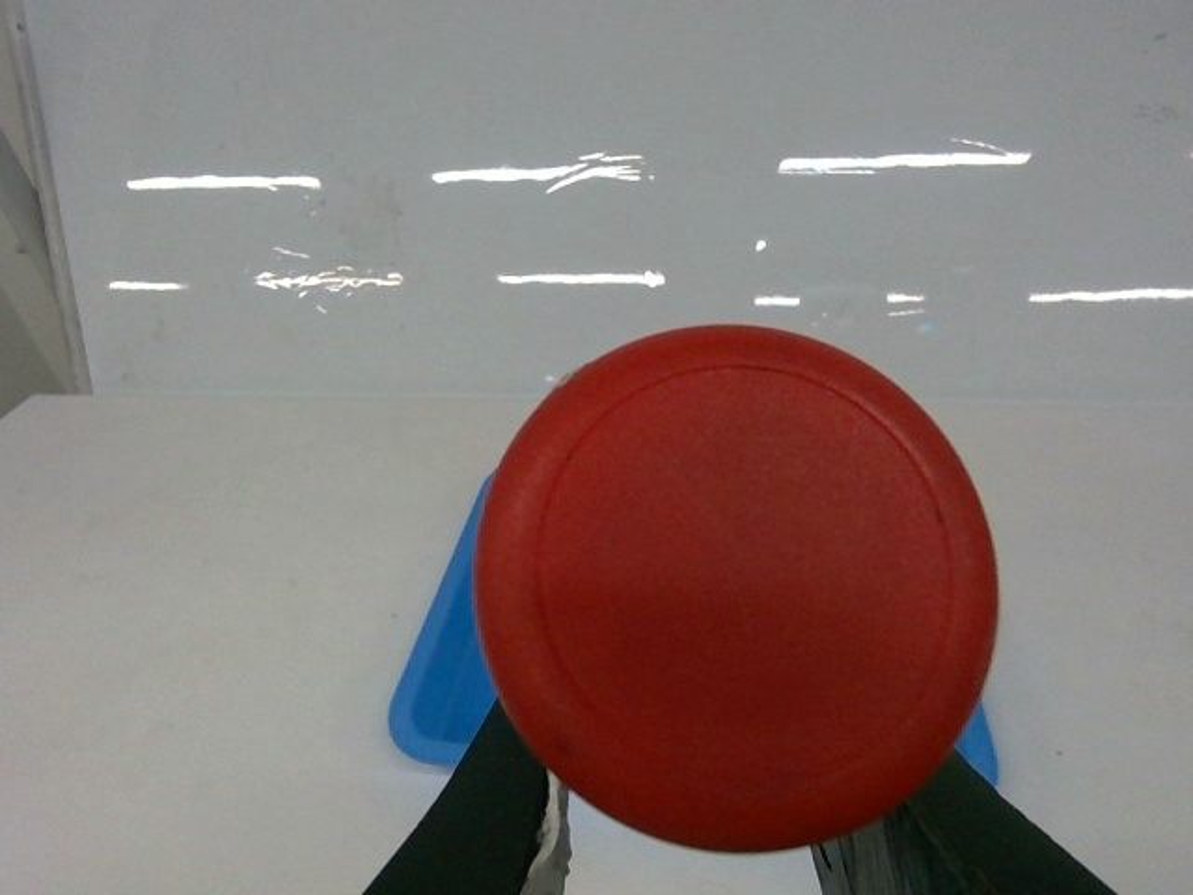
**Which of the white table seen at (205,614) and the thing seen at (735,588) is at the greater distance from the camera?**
Looking at the white table seen at (205,614) and the thing seen at (735,588), the one further back is the white table.

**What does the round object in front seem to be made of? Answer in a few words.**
It looks like plastic.

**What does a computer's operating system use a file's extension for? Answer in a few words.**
To tell the file's type

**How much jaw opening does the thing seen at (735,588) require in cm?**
The physical width of the thing seen at (735,588) comes out to 4.5 centimeters.

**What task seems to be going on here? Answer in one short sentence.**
A gripper seems to be holding a round red object above a blue tray.

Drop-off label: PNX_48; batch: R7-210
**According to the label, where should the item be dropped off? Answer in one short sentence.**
The item should be dropped off at PNX_48.

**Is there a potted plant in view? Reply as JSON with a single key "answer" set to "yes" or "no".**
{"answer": "no"}

